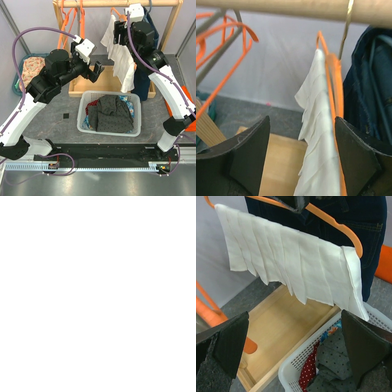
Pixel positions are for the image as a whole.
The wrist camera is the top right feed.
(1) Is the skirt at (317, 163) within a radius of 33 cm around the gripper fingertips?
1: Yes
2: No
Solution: 1
